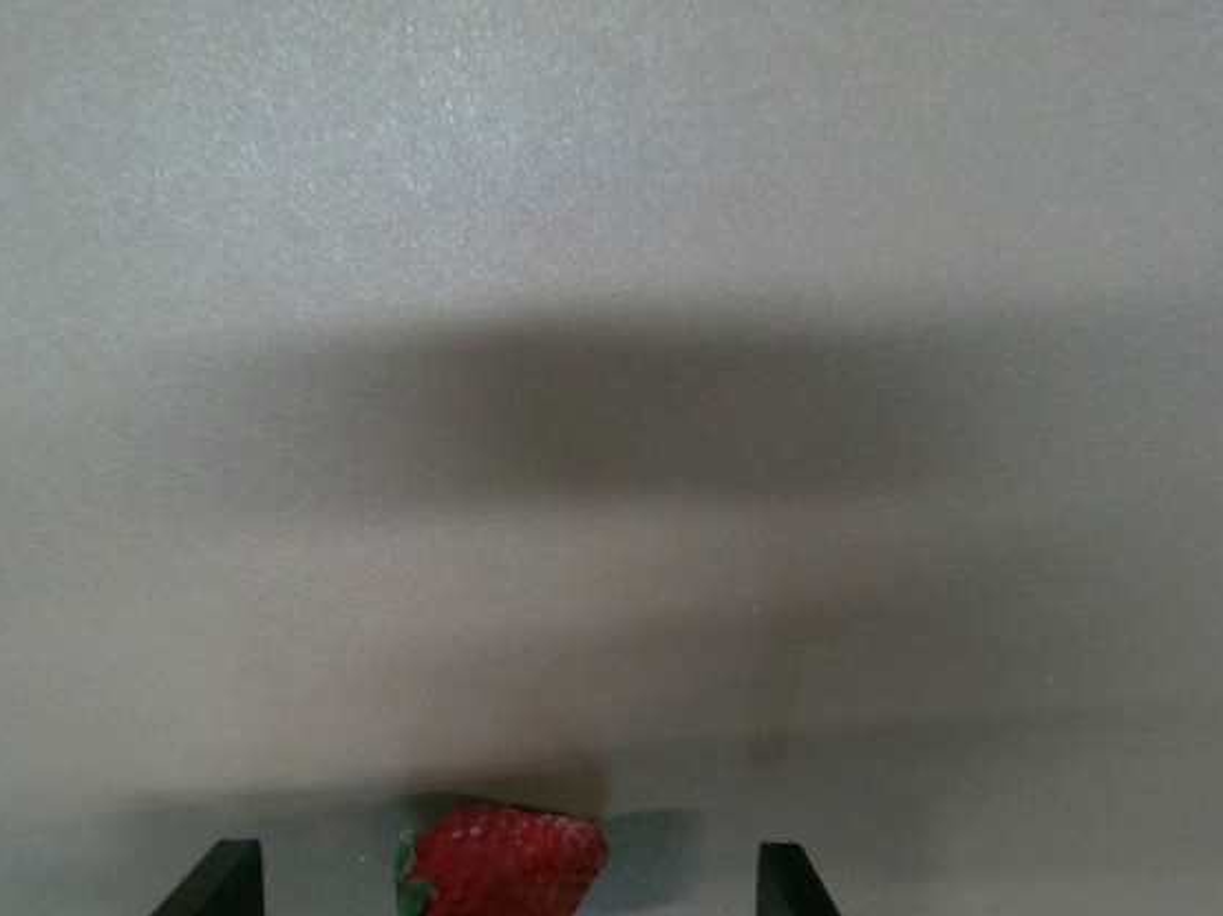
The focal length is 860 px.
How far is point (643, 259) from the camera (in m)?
0.129
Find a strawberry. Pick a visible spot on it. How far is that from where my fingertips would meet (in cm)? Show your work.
Where the fingertips would meet: pixel (511, 862), depth ≈ 16.4 cm
Strawberry: pixel (500, 895), depth ≈ 14.0 cm
Ahead = object depth - fingertip depth = 14.0 - 16.4 = -2.4 cm
Right of the fingertips ≈ 0.0 cm
Down from the fingertips ≈ -0.4 cm
Straight-line distance = √(ahead² + right² + down²) = √((-2.4)² + 0.0² + (-0.4)²) = 2.4 cm
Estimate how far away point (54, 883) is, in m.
0.163
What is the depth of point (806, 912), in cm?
12.4
